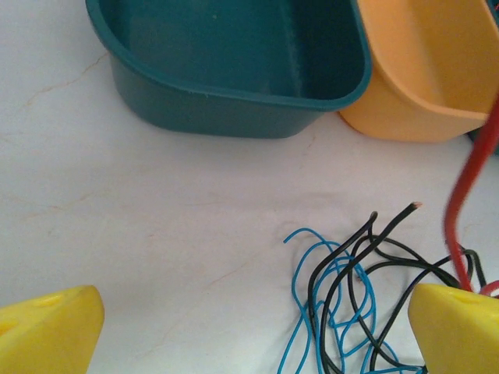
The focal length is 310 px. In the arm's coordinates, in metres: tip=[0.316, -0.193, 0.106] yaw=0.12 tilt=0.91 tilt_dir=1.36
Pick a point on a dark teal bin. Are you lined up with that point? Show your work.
Dark teal bin: pixel (232, 68)
Going straight down, the gripper lands at: (193, 306)
Gap right in the picture ≈ 0.017 m
Gap up in the picture ≈ 0.168 m
Picture right, in the arm's axes = (cos(yaw), sin(yaw)) = (cos(0.12), sin(0.12)) = (0.993, 0.120)
Picture up, in the arm's axes = (-sin(yaw), cos(yaw)) = (-0.120, 0.993)
Move = gap right × picture right + gap up × picture up = 0.017 × (0.993, 0.120) + 0.168 × (-0.120, 0.993) = (-0.003, 0.169) m
Goal = tip + move = (0.316, -0.193) + (-0.003, 0.169) = (0.313, -0.024) m
Length of the move = √((-0.003)² + 0.169²) = 0.169 m
Lined up (within 0.02 m)? 0.169 ≥ 0.02, so no
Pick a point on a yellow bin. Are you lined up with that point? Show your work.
Yellow bin: pixel (433, 86)
Going straight down, the gripper lands at: (193, 306)
Gap right in the picture ≈ 0.232 m
Gap up in the picture ≈ 0.212 m
Picture right, in the arm's axes = (cos(yaw), sin(yaw)) = (cos(0.12), sin(0.12)) = (0.993, 0.120)
Picture up, in the arm's axes = (-sin(yaw), cos(yaw)) = (-0.120, 0.993)
Move = gap right × picture right + gap up × picture up = 0.232 × (0.993, 0.120) + 0.212 × (-0.120, 0.993) = (0.205, 0.238) m
Goal = tip + move = (0.316, -0.193) + (0.205, 0.238) = (0.521, 0.045) m
Length of the move = √(0.205² + 0.238²) = 0.314 m
Lined up (within 0.02 m)? 0.314 ≥ 0.02, so no
